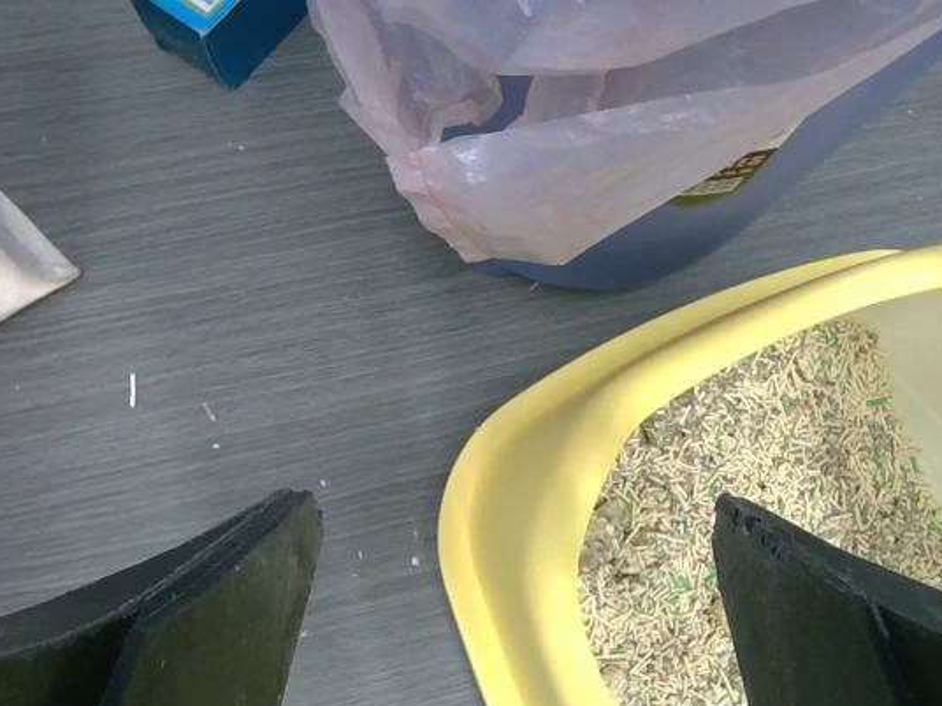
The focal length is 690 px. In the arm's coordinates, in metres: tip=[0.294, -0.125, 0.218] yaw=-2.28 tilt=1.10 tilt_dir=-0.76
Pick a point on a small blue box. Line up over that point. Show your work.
Small blue box: at (225, 36)
Going straight down, the gripper lands at: (489, 535)
Gap right in the picture ≈ -0.132 m
Gap up in the picture ≈ 0.252 m
Picture right, in the arm's axes = (cos(yaw), sin(yaw)) = (cos(-2.28), sin(-2.28)) = (-0.651, -0.759)
Picture up, in the arm's axes = (-sin(yaw), cos(yaw)) = (0.759, -0.651)
Move = gap right × picture right + gap up × picture up = -0.132 × (-0.651, -0.759) + 0.252 × (0.759, -0.651) = (0.277, -0.064) m
New position = tip + move = (0.294, -0.125) + (0.277, -0.064) = (0.571, -0.189) m
Distance to move = √(0.277² + (-0.064)²) = 0.284 m
Lined up already (within 0.02 m)? 0.284 ≥ 0.02, so no
